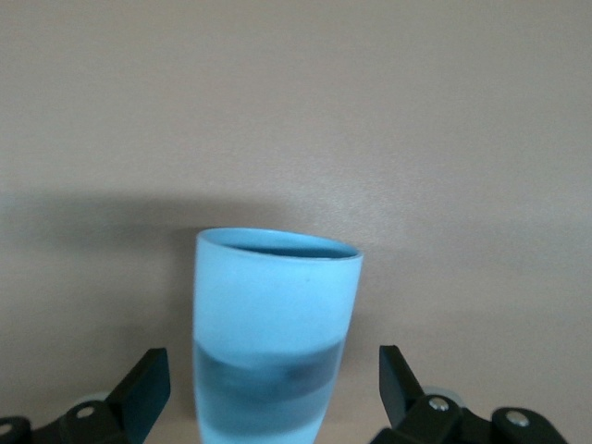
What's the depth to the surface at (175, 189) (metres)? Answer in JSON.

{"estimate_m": 0.197}

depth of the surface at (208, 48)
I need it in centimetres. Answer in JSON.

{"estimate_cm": 20.1}

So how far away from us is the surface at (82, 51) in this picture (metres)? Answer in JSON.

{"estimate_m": 0.192}

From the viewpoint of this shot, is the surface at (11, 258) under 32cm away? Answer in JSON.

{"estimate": true}

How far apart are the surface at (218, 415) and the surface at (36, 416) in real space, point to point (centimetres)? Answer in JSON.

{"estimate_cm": 12.1}

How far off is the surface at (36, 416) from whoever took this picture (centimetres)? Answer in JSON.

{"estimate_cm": 19.2}

